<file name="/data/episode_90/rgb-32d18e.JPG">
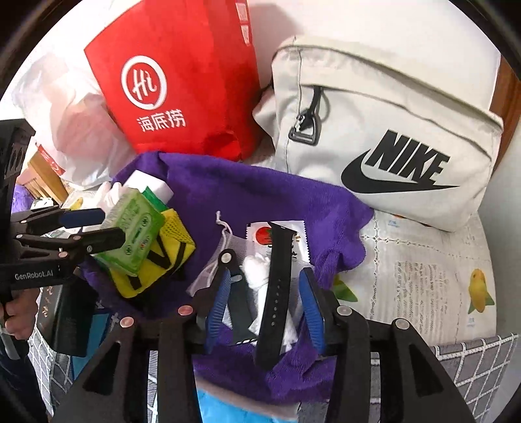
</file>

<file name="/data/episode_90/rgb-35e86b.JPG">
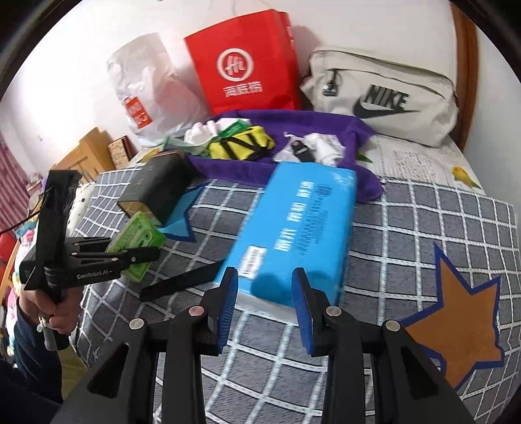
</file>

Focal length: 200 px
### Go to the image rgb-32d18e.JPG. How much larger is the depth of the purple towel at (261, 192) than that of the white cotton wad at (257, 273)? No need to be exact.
approximately 71 mm

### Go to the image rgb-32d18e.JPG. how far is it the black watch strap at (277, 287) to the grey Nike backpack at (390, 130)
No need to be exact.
approximately 177 mm

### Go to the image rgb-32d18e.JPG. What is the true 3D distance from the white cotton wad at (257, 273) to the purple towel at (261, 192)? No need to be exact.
approximately 105 mm

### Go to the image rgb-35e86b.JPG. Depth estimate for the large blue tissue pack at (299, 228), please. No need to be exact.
approximately 156 mm

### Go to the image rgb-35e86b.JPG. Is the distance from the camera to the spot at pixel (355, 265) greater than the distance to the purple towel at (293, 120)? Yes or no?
no

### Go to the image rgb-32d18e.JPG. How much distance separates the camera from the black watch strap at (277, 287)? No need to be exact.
approximately 156 mm

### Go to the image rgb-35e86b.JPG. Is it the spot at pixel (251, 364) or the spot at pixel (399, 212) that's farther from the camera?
the spot at pixel (399, 212)

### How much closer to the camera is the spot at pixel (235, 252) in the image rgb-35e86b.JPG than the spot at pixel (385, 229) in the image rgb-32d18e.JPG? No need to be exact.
42 mm

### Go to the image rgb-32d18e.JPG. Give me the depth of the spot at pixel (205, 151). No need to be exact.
approximately 261 mm

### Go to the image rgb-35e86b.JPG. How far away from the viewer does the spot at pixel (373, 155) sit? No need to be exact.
approximately 291 mm

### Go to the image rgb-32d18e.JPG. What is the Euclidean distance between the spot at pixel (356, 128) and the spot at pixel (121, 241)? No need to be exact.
approximately 238 mm

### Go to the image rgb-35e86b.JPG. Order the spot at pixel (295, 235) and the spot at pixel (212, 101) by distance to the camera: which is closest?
the spot at pixel (295, 235)

